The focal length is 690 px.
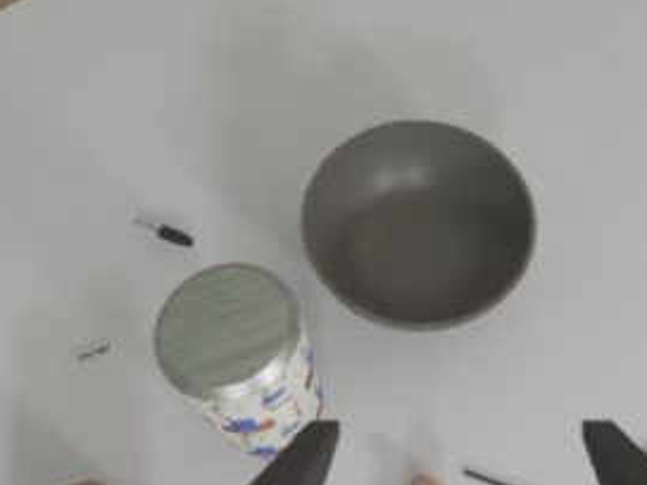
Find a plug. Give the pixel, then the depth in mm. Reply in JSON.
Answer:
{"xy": [167, 234], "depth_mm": 426}

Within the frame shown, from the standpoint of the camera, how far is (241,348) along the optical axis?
26.0cm

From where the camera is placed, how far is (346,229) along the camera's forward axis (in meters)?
0.413

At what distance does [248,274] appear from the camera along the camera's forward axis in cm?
27.2

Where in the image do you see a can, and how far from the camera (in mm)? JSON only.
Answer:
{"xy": [241, 355], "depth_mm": 259}

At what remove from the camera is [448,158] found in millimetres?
411

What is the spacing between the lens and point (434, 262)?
16.10 inches

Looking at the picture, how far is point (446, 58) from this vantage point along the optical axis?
18.91 inches

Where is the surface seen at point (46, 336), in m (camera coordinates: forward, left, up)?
(0.413, 0.148, -0.050)

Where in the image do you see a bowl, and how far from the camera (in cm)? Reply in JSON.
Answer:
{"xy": [419, 224], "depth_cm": 42.0}

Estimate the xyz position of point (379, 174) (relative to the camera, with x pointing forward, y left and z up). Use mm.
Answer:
(419, -34, 41)

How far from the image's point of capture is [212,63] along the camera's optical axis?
491 mm

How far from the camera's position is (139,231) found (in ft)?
1.434
